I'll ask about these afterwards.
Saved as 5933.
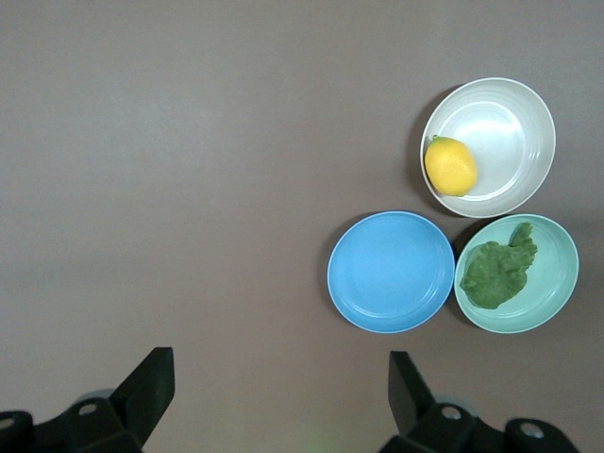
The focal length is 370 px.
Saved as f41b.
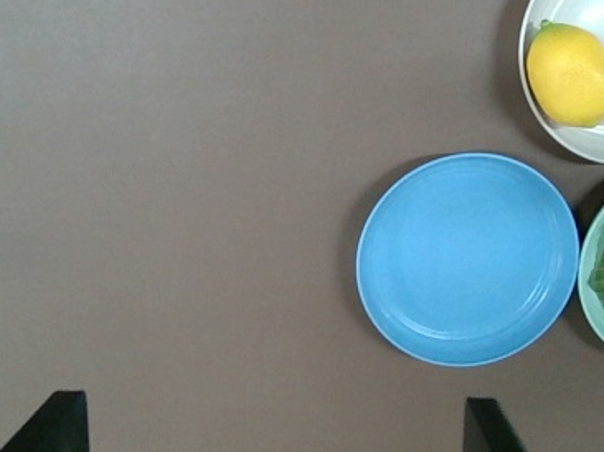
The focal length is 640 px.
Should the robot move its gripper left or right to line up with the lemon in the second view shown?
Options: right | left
right
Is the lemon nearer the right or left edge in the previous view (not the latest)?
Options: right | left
right
